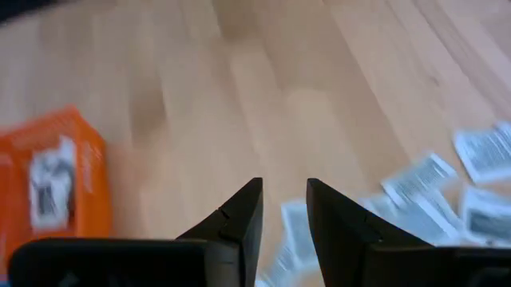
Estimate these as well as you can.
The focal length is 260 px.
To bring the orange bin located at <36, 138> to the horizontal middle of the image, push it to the right.
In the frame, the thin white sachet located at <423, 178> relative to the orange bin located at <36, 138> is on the right.
